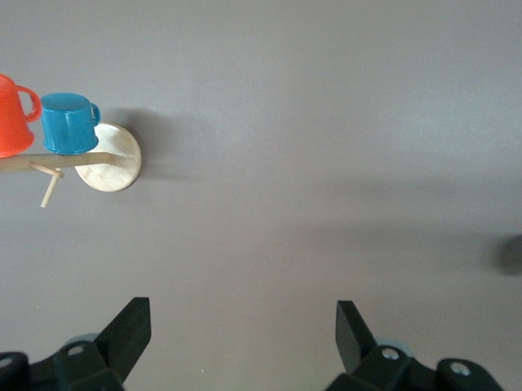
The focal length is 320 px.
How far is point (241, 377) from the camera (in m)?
0.667
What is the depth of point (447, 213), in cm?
58.8
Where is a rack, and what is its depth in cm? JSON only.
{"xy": [115, 159], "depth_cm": 58.3}
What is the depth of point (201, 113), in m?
0.578
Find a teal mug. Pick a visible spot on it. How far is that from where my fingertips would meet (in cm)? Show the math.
Where the fingertips would meet: pixel (243, 318), depth ≈ 16.4 cm
Teal mug: pixel (69, 124), depth ≈ 43.3 cm
Ahead = object depth - fingertip depth = 43.3 - 16.4 = 26.9 cm
Right of the fingertips ≈ -25.8 cm
Down from the fingertips ≈ -16.6 cm
Straight-line distance = sqrt(ahead^2 + right^2 + down^2) = sqrt(26.9^2 + (-25.8)^2 + (-16.6)^2) = 40.8 cm
